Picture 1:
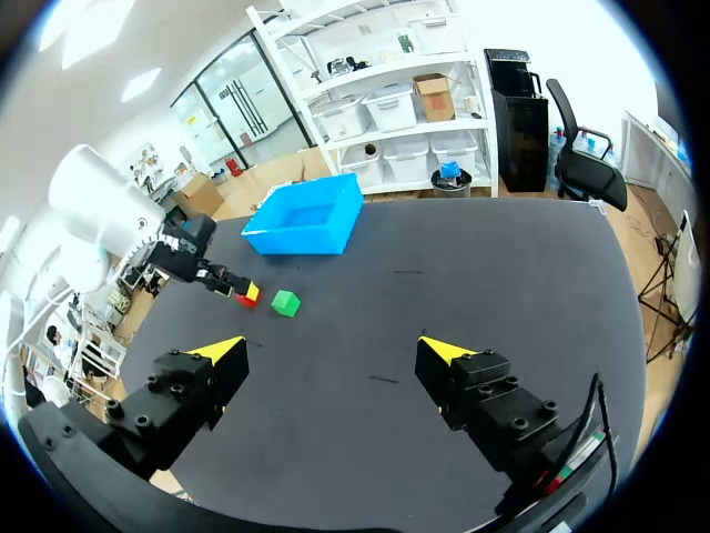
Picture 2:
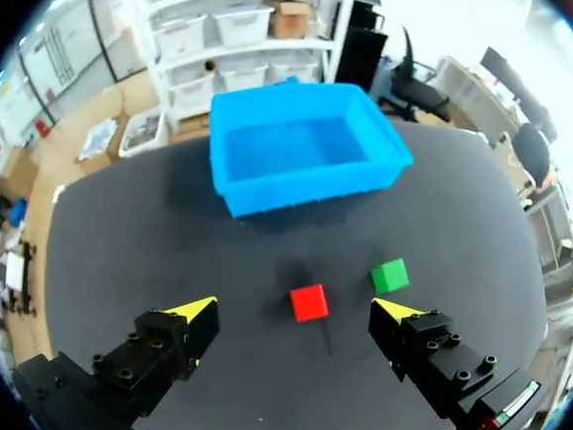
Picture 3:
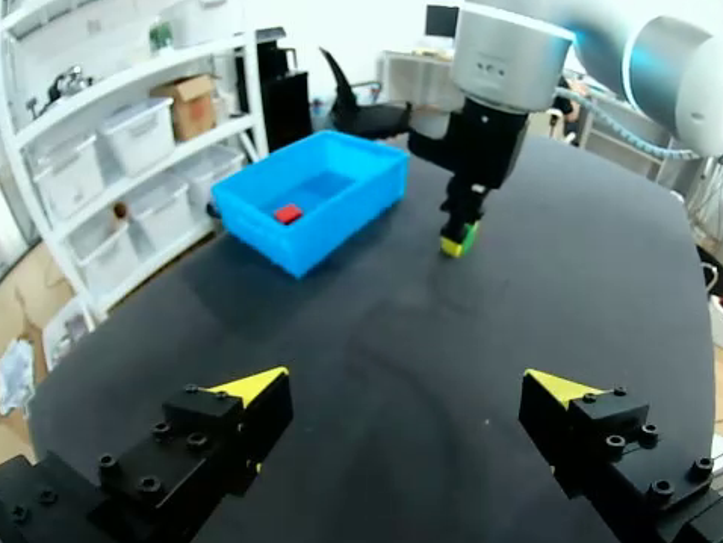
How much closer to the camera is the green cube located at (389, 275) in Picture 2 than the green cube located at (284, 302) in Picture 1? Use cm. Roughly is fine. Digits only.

15

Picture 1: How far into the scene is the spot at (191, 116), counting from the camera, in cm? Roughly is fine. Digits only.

335

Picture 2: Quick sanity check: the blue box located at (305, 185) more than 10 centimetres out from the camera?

Yes.

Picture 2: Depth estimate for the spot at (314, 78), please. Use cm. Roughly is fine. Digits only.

136

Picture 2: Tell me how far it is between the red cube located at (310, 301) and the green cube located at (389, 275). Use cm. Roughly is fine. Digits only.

9

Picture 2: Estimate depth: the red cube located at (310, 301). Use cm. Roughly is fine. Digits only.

18

